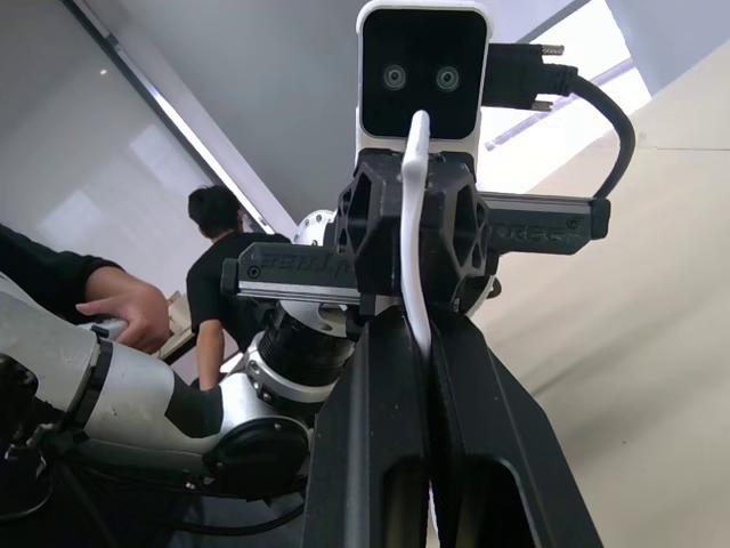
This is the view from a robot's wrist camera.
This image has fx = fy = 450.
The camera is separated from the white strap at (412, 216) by 7.6 cm.
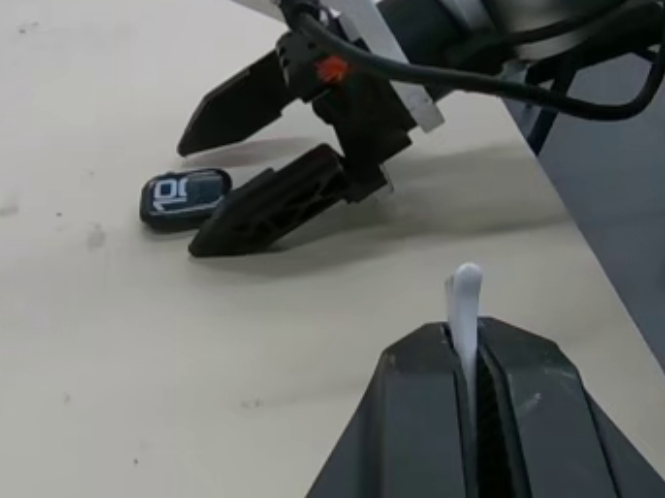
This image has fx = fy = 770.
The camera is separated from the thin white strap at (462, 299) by 8.9 cm.
